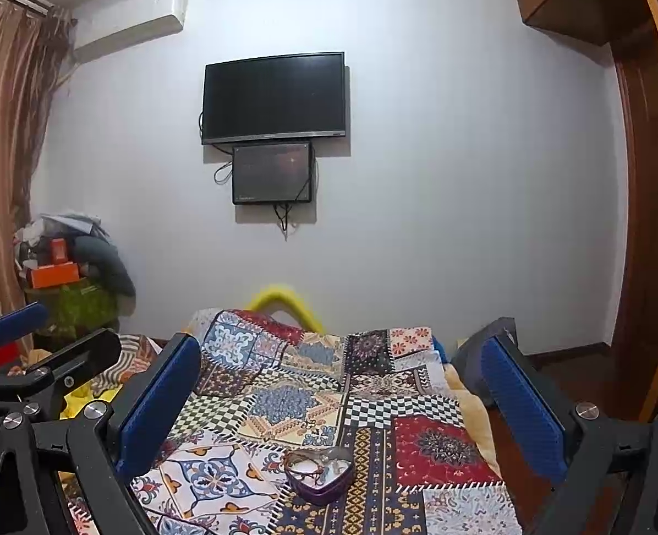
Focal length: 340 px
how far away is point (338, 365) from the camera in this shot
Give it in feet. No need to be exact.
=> 3ft
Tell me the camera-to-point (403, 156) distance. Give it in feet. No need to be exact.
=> 5ft
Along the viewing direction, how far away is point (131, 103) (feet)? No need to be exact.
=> 5ft
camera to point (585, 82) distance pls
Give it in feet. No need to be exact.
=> 5ft
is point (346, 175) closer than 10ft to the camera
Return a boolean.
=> true
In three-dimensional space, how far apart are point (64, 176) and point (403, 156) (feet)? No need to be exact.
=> 7ft
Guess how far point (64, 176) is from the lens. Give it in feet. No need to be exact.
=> 6ft
